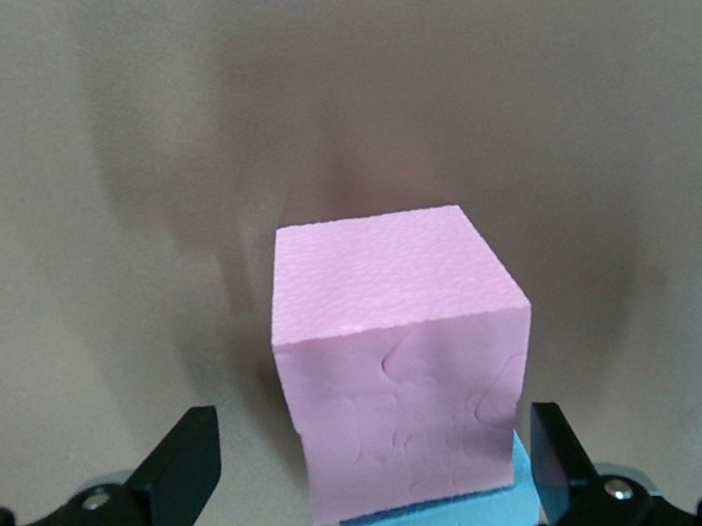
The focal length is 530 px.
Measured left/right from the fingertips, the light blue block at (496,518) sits 0.036 m right.
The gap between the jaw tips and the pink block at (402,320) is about 0.060 m.
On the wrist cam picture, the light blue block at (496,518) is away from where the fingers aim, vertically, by 0.025 m down.
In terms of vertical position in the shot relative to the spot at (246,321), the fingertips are further down.
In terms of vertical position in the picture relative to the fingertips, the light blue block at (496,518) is further down.
